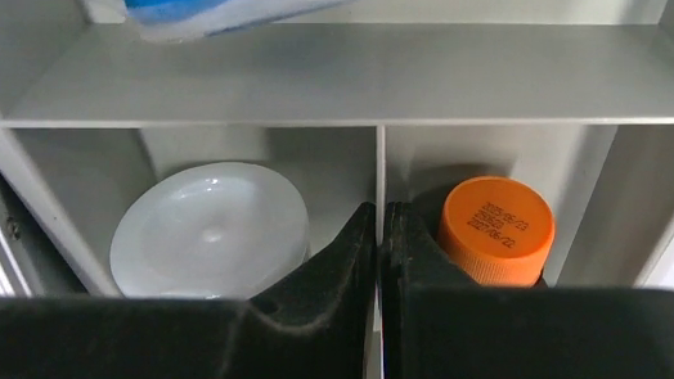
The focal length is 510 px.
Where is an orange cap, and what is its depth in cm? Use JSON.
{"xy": [498, 230], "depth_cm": 13.5}
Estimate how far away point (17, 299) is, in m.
0.03
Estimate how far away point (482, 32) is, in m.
0.13
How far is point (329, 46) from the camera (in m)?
0.12
